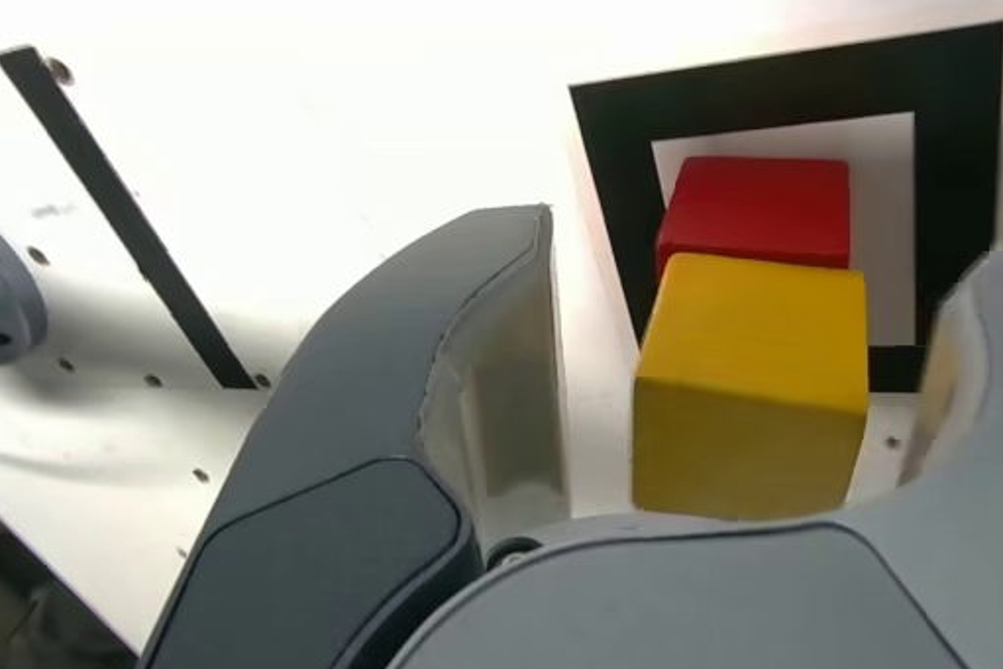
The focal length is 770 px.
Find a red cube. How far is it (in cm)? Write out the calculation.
Location: (748, 208)
Edge pixels: (666, 217), (848, 217)
Size in the image = 848 - 666 = 182 px
Real size ≈ 4.0 cm
Depth = focal length * real size / size in the image = 770 * 4.0 / 182 = 16.9 cm
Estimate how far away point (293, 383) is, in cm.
8.6
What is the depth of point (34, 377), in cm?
37.4
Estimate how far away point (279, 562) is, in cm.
6.7
